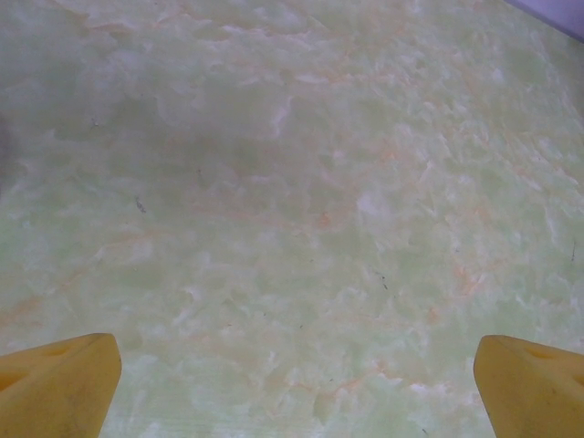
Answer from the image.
**Question:** Does the camera see the spot at pixel [100, 105] at a greater distance than the spot at pixel [297, 134]? Answer yes or no.
**Answer:** no

**Question:** Does the camera see the spot at pixel [361, 221] at a greater distance than the spot at pixel [95, 378]? Answer yes or no.
**Answer:** yes

**Question:** Does the camera see the spot at pixel [464, 275] at a greater distance than the spot at pixel [280, 263]? Answer yes or no.
**Answer:** yes

**Question:** Depth reading at the spot at pixel [78, 67]? In cm, please.
**Answer:** 23.4

